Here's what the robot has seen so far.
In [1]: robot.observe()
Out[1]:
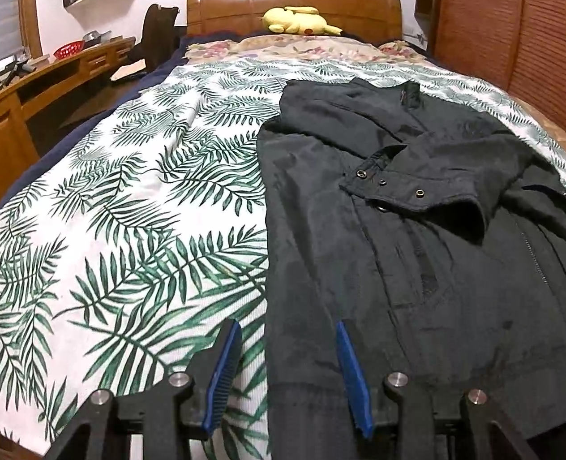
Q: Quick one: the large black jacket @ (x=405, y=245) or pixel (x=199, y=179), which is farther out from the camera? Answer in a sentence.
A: Between the large black jacket @ (x=405, y=245) and pixel (x=199, y=179), the one that lies farther from the camera is pixel (x=199, y=179).
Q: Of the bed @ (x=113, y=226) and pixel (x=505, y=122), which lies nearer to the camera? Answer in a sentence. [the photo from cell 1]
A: Between the bed @ (x=113, y=226) and pixel (x=505, y=122), the one more in the foreground is the bed @ (x=113, y=226).
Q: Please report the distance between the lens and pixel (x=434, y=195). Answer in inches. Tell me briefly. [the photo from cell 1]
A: From the lens, pixel (x=434, y=195) is about 8.0 inches away.
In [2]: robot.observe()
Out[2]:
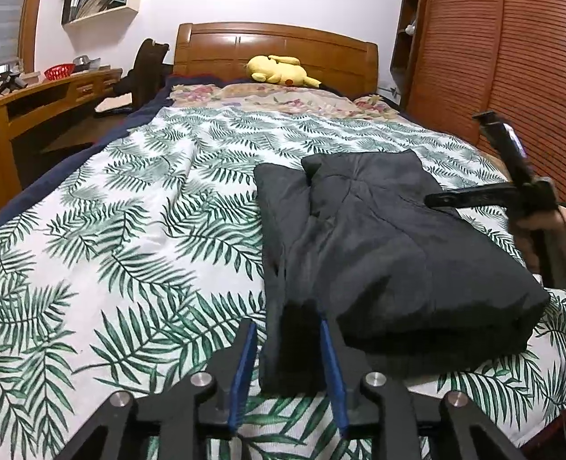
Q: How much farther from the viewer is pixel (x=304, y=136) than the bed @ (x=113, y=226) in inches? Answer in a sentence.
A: Subtracting the depth of the bed @ (x=113, y=226) from that of pixel (x=304, y=136) gives 17.6 inches.
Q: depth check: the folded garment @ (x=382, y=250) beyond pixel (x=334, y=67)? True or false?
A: false
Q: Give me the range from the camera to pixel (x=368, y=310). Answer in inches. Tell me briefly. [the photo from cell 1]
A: The distance between the lens and pixel (x=368, y=310) is 5.2 inches.
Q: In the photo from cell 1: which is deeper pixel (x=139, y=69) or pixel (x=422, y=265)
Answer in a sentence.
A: In terms of distance to the camera, between pixel (x=139, y=69) and pixel (x=422, y=265) the larger belongs to pixel (x=139, y=69).
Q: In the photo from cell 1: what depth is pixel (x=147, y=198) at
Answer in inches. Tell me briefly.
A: The depth at pixel (x=147, y=198) is 10.2 inches.
